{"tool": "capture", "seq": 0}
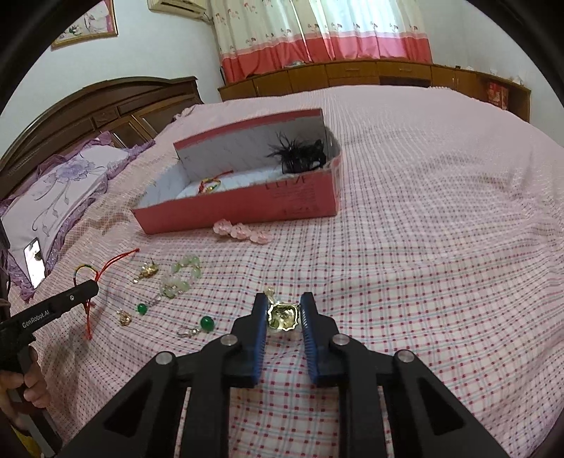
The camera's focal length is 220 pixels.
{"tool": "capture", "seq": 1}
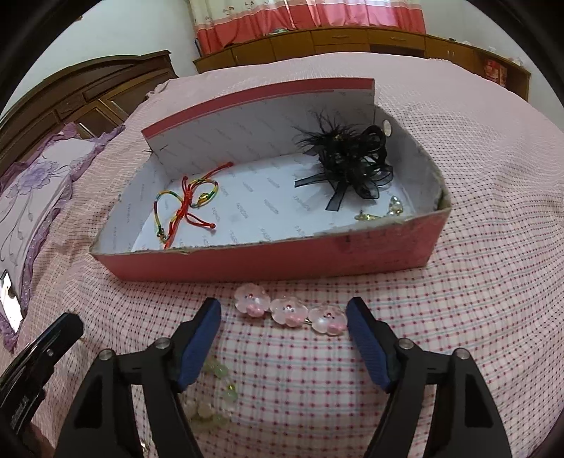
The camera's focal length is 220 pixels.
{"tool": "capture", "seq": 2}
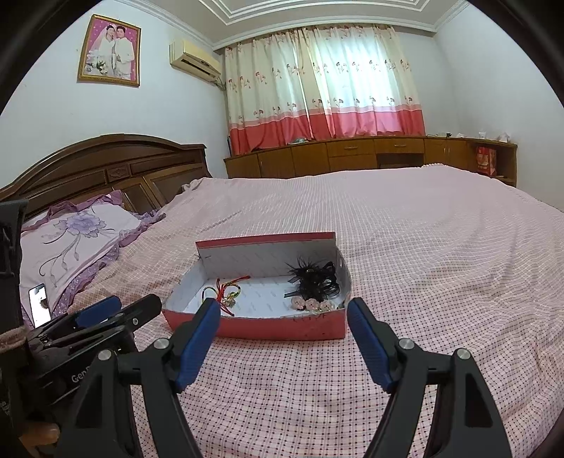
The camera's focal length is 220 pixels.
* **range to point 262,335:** 26.4 cm
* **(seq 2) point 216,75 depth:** 185.5 cm
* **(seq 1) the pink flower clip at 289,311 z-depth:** 11.8 cm
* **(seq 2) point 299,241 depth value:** 37.5 cm
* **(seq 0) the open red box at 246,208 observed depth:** 21.7 cm
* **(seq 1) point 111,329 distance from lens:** 13.2 cm
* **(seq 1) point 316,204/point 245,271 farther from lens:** point 316,204
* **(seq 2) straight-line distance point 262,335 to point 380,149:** 228.7 cm
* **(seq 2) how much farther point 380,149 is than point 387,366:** 189.3 cm
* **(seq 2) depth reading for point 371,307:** 28.7 cm
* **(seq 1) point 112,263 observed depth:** 13.8 cm
